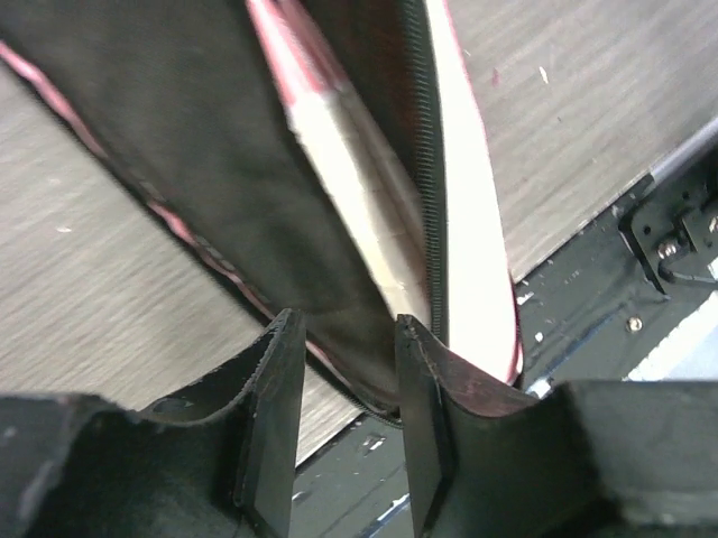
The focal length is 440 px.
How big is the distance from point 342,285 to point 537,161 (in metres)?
0.15

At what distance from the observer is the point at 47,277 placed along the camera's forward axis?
0.687 feet

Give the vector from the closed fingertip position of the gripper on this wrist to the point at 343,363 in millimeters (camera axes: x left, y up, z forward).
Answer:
(6, -34, 100)

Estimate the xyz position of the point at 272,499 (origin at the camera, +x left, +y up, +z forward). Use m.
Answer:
(0.019, -0.049, 0.094)

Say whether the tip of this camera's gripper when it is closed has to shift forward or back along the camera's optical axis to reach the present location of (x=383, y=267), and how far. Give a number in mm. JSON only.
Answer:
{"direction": "forward", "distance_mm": 71}

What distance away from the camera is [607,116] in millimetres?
289

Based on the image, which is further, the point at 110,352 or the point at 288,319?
the point at 110,352

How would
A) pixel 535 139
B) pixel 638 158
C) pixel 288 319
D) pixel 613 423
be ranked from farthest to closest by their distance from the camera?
1. pixel 638 158
2. pixel 535 139
3. pixel 288 319
4. pixel 613 423

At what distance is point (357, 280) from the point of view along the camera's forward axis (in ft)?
0.82

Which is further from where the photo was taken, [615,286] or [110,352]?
[615,286]

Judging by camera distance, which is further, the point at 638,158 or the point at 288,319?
the point at 638,158

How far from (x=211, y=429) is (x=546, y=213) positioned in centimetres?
27.2

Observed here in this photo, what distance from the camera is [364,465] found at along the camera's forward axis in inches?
10.28

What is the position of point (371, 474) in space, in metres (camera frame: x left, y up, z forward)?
(-0.007, -0.122, 0.263)

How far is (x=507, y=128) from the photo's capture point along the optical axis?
27.0 cm

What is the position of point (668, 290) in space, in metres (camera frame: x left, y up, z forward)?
(-0.219, -0.014, 0.310)

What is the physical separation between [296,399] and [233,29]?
191mm

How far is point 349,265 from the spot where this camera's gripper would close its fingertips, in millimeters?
102

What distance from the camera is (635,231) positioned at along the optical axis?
0.959 feet

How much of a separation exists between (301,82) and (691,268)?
0.976 feet

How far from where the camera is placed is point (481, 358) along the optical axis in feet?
0.64

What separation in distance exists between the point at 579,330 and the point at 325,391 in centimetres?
17.5

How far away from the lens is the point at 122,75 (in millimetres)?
211

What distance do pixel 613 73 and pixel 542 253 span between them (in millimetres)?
130

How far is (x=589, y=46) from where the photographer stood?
0.28 meters

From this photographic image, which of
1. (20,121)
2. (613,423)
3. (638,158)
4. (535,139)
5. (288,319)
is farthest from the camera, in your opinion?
(638,158)

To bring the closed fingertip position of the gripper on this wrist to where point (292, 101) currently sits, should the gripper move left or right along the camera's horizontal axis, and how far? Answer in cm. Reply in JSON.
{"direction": "left", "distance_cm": 2.7}
